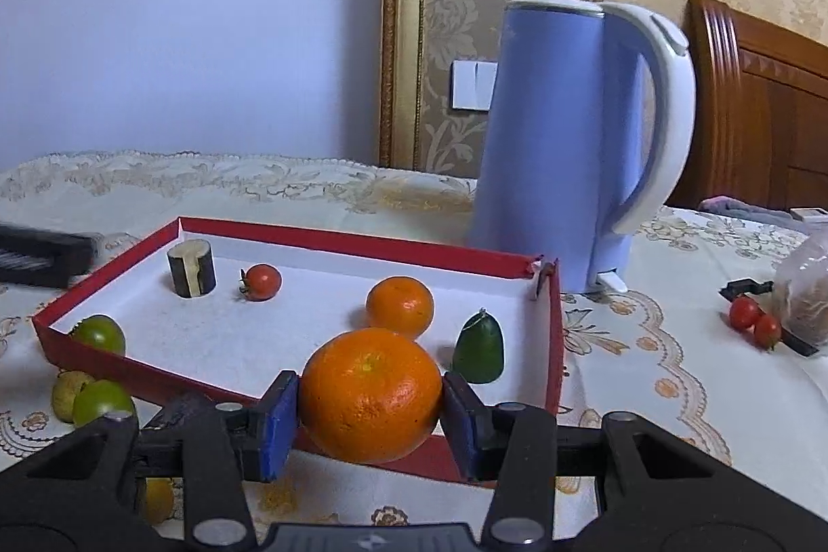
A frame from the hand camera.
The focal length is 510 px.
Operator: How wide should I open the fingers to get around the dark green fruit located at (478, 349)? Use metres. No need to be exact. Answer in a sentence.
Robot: The dark green fruit located at (478, 349) is roughly 0.03 meters across.
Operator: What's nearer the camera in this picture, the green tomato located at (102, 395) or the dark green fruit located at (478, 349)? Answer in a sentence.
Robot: Out of the green tomato located at (102, 395) and the dark green fruit located at (478, 349), closest to the camera is the green tomato.
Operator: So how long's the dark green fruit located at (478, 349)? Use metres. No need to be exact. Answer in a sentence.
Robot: In the real world, the longest dimension of the dark green fruit located at (478, 349) is about 0.04 meters.
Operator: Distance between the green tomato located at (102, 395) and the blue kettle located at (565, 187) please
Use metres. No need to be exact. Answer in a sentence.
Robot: The distance separating the green tomato located at (102, 395) and the blue kettle located at (565, 187) is roughly 0.34 meters.
